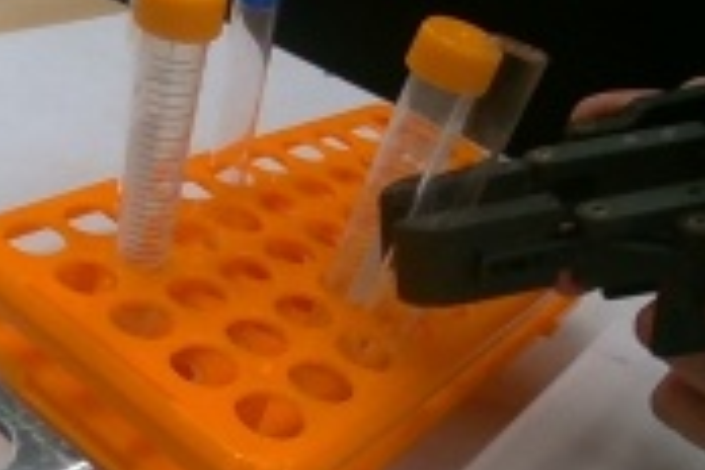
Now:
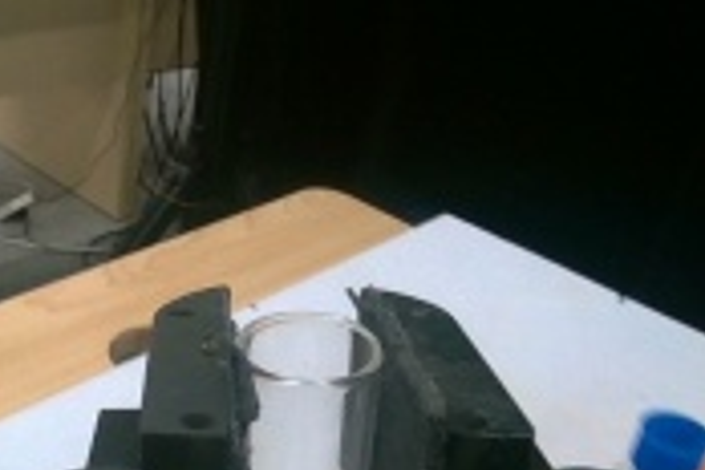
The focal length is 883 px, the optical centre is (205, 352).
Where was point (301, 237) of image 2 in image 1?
[41, 15]
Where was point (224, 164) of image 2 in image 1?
hidden
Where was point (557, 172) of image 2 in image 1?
[355, 47]
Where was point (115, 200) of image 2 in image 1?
out of view
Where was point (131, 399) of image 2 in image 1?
out of view
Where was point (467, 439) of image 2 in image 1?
on the gripper
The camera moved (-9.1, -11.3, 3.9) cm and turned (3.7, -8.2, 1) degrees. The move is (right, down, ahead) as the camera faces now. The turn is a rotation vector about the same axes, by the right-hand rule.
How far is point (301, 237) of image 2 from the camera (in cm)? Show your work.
Match in image 1: (41, 15)
Lens distortion: small
With the camera's turn undone = (41, 15) rotated by (-3.7, 8.2, -1) degrees = (166, 85)
Parallax in y = 85 - 237 = -152 px
Pixels from centre = 85 - 352 = -267 px
Depth = (focal length · move down - pixels from centre · move ahead) / parallax = (883 · (-11.3) - (-267) · 3.9) / (-152) = (-9977.9 - (-1041.3)) / (-152) = -8936.6 / (-152) = 58.8 cm
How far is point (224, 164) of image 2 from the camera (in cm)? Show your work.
Match in image 1: hidden, so can't triangulate
Depth by eye ≈ 149.0 cm
